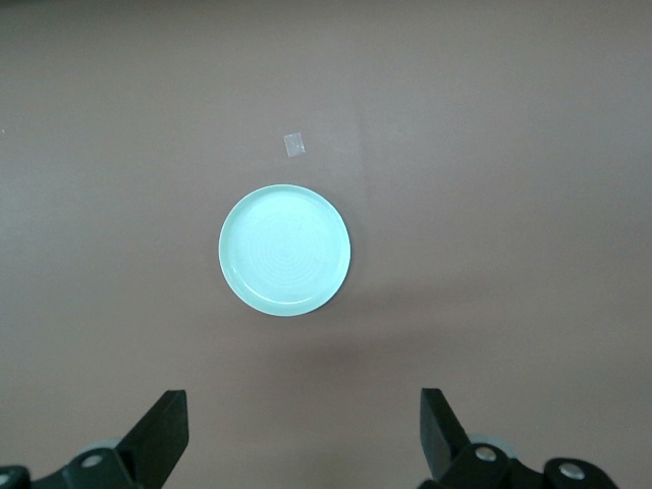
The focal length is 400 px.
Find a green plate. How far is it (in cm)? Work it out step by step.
Location: (283, 236)
Opposite edges: (284, 184), (284, 315)
Span in pixels = 315 - 184 = 131 px
True span ≈ 18.5 cm
Depth = focal length · true span / span in pixels = 400 · 18.5 / 131 = 56.5 cm
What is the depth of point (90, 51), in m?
0.544
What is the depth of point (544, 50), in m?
0.514
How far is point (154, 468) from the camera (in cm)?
12.2
